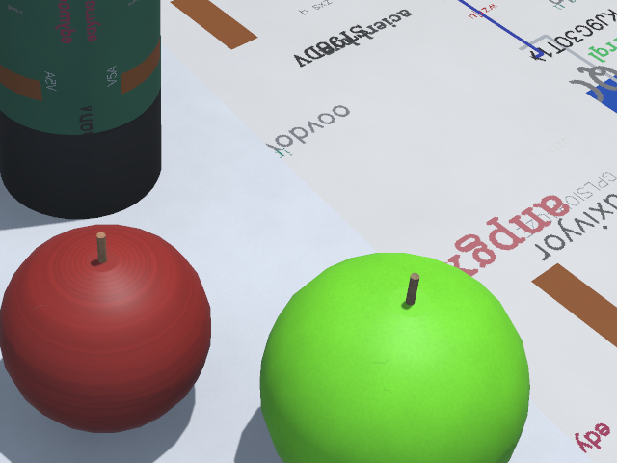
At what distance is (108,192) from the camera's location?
1.475ft

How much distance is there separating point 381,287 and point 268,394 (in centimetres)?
4.4

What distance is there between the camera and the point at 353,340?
1.098 feet

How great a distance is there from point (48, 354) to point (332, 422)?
0.08m

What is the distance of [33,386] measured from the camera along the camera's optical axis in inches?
14.17

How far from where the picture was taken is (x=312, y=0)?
564 mm

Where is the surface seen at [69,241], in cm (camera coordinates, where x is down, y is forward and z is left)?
(0.3, 36.9, 7.0)

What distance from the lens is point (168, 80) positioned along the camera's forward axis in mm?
515

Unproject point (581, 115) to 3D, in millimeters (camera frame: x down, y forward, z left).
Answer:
(-48, 520, -112)

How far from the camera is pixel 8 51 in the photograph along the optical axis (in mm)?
408

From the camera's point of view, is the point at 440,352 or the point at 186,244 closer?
the point at 440,352

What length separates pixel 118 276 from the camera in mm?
358

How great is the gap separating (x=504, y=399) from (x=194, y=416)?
4.18 inches

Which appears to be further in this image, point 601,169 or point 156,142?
point 601,169

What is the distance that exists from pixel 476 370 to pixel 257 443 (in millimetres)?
88

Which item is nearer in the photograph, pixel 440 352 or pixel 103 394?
pixel 440 352

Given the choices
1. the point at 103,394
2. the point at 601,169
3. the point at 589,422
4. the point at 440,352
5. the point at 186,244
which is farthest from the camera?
the point at 601,169

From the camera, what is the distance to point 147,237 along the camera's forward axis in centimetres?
37.6

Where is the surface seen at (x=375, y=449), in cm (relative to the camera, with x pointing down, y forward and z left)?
(5.7, 33.1, -1.8)

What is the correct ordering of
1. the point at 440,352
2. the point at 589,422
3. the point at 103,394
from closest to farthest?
1. the point at 440,352
2. the point at 103,394
3. the point at 589,422

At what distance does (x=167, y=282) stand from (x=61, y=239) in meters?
0.04

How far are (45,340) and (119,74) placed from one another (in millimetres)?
104

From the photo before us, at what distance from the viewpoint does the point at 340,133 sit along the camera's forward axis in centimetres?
50.0
